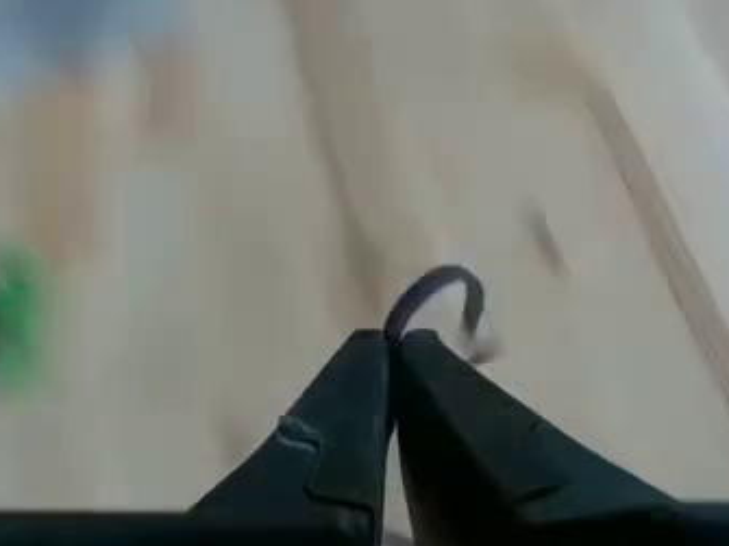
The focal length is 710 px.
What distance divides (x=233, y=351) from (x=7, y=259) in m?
0.104

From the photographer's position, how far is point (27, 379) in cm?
25.2

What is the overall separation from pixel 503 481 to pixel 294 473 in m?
0.019

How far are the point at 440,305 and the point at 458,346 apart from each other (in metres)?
0.016

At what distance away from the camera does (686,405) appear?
227mm

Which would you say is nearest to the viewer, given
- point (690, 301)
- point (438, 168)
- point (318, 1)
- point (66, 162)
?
point (690, 301)

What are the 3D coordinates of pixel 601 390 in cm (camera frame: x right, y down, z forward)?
(7.6, 3.7, 23.2)

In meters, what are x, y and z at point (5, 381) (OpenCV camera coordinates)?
(-0.130, 0.039, 0.253)

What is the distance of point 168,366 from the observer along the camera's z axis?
25.0cm

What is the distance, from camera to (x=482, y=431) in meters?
0.074

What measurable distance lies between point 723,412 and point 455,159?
12.6cm

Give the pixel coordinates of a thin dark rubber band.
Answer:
(440, 281)

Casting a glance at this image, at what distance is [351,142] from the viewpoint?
0.284 m

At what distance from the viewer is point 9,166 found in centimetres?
29.7

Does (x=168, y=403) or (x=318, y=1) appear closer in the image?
(x=168, y=403)

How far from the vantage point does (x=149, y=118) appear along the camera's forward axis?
0.301 m

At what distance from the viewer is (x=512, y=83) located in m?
0.290

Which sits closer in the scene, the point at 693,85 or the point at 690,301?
the point at 690,301
